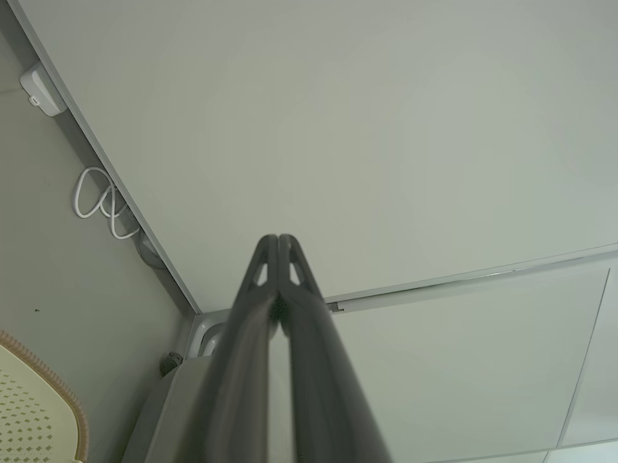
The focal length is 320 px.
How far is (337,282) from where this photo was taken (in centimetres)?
90.5

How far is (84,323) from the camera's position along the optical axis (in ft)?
2.023

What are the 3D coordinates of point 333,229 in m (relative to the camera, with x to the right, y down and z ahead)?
(0.063, -0.005, 0.805)

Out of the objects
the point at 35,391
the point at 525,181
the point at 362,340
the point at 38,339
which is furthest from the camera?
the point at 362,340

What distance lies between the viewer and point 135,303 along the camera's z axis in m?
0.783

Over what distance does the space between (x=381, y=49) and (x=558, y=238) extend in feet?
2.212

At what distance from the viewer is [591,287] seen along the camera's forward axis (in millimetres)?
915

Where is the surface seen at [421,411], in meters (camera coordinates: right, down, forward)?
(0.447, 0.721, 1.290)

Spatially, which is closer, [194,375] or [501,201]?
[194,375]

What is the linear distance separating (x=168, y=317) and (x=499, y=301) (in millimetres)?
972

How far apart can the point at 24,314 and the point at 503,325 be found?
120.9cm

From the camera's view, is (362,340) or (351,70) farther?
(362,340)

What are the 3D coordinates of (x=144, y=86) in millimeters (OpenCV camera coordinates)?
(-330, -292, 595)

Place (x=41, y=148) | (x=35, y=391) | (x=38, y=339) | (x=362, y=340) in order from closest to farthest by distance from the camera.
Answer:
1. (x=35, y=391)
2. (x=38, y=339)
3. (x=41, y=148)
4. (x=362, y=340)

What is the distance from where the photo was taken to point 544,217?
2.623ft

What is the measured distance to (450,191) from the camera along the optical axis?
754 millimetres

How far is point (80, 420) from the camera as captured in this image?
40.1cm

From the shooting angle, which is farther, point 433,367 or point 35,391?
point 433,367

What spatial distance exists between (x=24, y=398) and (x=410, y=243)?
808 millimetres

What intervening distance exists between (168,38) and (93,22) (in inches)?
5.58

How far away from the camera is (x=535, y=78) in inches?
24.32

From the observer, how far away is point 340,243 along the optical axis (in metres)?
0.830

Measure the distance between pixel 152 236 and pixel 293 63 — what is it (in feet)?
1.798
